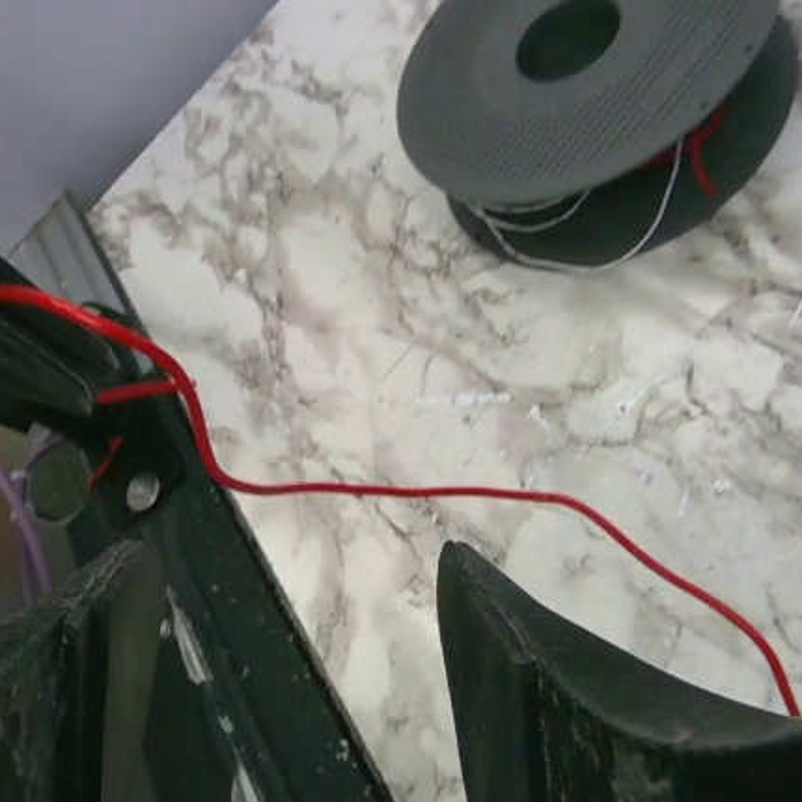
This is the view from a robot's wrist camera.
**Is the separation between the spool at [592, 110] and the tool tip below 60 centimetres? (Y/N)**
Y

